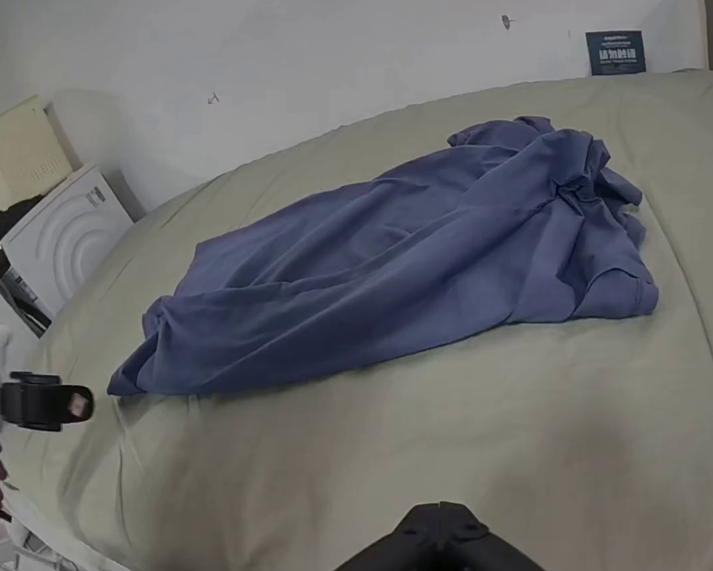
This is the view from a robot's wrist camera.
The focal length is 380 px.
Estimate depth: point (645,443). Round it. 0.15 m
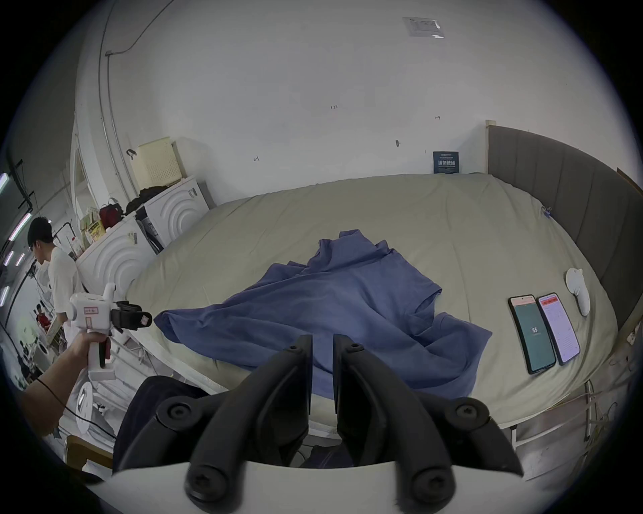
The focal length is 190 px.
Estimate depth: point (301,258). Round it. 0.52 m
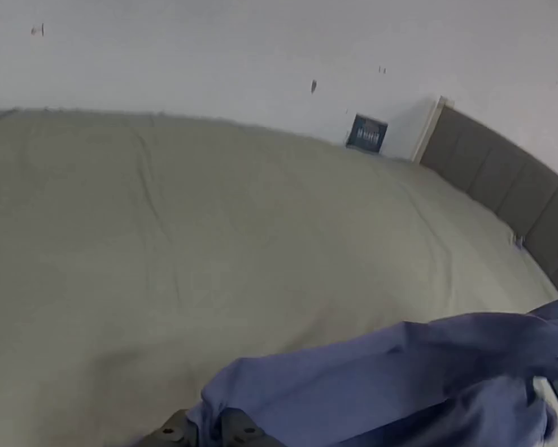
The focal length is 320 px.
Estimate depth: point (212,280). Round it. 0.37 m
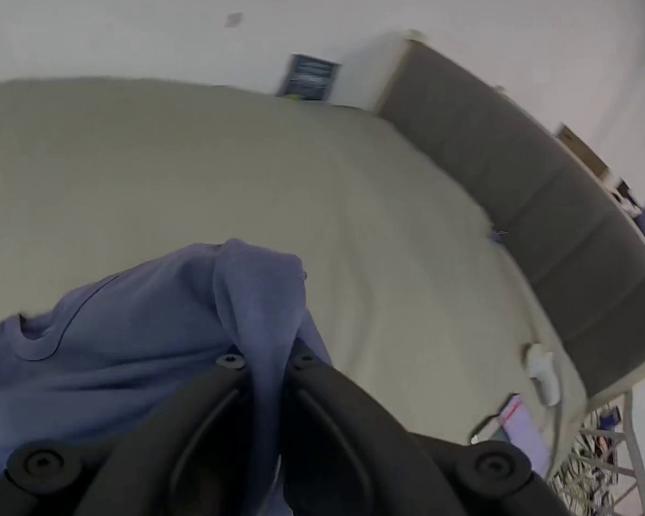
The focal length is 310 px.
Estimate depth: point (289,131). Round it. 0.67 m
